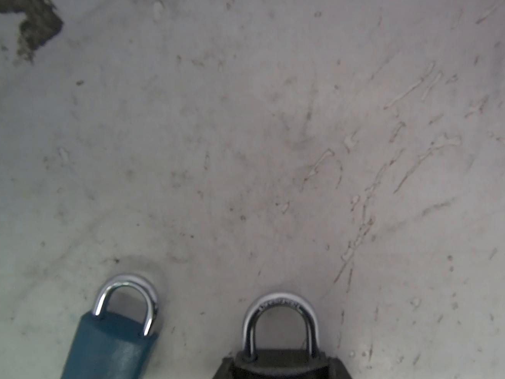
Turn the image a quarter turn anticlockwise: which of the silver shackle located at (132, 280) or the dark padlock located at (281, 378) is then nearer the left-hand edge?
the silver shackle

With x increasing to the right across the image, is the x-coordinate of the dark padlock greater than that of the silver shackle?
yes

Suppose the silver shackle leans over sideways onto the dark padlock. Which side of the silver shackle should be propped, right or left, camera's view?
right

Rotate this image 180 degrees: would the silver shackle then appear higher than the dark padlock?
no

